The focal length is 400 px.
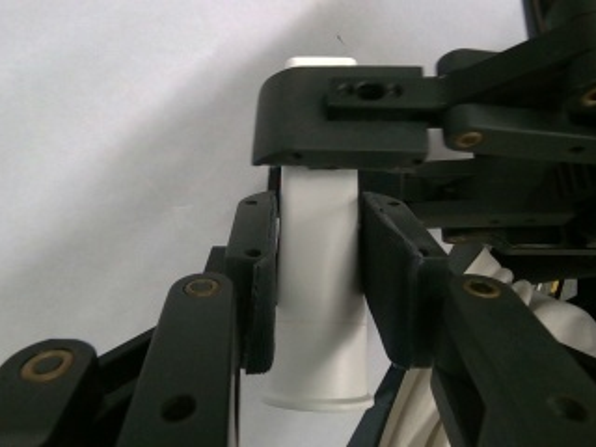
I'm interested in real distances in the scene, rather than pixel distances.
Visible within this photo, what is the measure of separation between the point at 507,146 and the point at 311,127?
4.0cm

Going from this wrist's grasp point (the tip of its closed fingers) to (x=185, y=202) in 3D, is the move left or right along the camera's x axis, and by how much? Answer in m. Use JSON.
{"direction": "left", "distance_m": 0.049}

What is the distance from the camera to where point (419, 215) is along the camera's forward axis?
0.438ft

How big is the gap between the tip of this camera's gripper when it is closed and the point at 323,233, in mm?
14

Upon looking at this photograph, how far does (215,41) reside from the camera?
0.533 ft

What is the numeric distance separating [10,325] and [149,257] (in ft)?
0.14

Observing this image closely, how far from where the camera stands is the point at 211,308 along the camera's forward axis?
0.221 ft

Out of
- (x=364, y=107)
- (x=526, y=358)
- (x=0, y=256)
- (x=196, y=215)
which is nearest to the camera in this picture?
(x=526, y=358)

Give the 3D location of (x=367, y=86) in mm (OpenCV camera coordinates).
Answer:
(15, -30, 90)

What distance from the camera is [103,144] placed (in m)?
0.14

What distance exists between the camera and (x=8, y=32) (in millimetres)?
124

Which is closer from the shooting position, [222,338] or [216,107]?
[222,338]

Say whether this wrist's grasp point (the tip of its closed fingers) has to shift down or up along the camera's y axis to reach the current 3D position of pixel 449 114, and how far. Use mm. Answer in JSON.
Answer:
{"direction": "up", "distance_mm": 29}

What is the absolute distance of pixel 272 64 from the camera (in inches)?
6.92

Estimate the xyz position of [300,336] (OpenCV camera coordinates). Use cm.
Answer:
(0.1, 2.7, 9.5)

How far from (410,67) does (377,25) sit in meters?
0.14

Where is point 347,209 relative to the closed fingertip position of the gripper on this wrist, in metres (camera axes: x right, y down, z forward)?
(0.004, -0.010, -0.012)

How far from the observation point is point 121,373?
0.07 m

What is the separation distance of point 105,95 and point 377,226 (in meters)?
0.10

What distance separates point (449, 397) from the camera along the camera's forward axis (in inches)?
2.77

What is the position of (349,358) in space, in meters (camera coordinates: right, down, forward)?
(0.012, 0.032, 0.096)

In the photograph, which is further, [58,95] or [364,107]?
[58,95]

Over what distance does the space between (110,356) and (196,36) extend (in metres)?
0.13

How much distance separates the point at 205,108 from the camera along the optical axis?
0.513ft

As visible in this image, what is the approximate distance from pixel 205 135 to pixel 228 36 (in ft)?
0.15

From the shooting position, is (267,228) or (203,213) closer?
(267,228)

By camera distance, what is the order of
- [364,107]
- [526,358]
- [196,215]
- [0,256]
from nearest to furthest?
[526,358] → [364,107] → [0,256] → [196,215]
